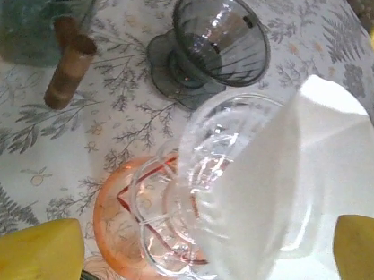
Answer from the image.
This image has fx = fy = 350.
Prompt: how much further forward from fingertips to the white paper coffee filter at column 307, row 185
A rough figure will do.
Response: about 0.09 meters

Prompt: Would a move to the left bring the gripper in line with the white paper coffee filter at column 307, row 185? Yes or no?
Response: no

